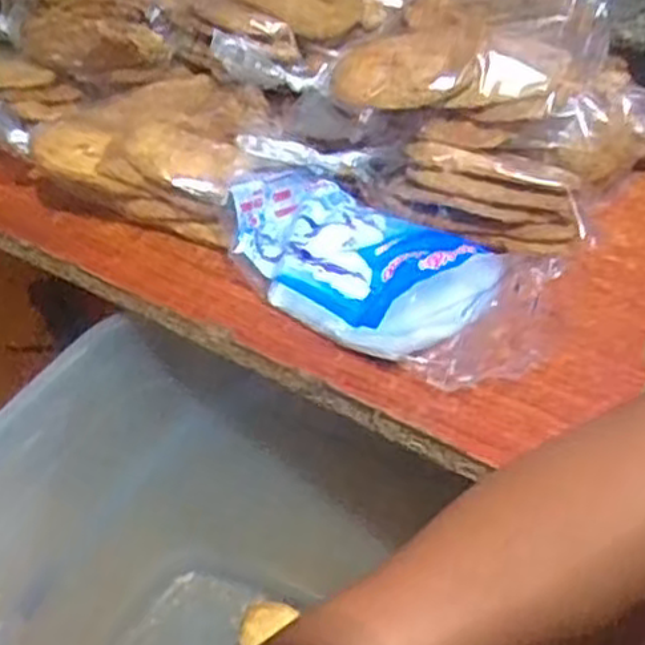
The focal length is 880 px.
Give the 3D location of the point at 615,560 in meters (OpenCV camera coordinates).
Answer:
(0.100, 0.081, 0.318)

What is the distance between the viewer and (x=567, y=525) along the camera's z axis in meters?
0.33

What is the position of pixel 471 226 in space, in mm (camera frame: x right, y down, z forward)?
(85, -56, 514)

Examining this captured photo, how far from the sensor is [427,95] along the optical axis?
506 millimetres

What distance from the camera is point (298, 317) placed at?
47.3 cm

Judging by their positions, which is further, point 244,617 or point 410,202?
point 244,617

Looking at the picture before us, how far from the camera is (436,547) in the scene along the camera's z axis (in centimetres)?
33.9

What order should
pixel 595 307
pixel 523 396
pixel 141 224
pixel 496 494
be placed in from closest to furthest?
1. pixel 496 494
2. pixel 523 396
3. pixel 595 307
4. pixel 141 224

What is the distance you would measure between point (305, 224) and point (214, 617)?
306 millimetres

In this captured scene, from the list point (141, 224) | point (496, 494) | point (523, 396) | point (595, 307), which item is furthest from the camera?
point (141, 224)

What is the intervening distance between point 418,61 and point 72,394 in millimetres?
279

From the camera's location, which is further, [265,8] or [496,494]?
[265,8]

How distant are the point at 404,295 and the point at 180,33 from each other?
294mm

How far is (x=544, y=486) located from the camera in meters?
0.34

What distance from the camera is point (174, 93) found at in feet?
1.89

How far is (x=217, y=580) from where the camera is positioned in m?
0.66

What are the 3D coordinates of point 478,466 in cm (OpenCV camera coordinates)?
(7.0, 6.4, 40.9)

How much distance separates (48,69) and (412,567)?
1.562ft

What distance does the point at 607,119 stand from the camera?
548 millimetres

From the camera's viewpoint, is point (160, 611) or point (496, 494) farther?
point (160, 611)

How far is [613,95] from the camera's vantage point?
0.56 metres

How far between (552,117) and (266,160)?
16.6cm

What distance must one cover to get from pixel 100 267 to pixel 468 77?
242 mm
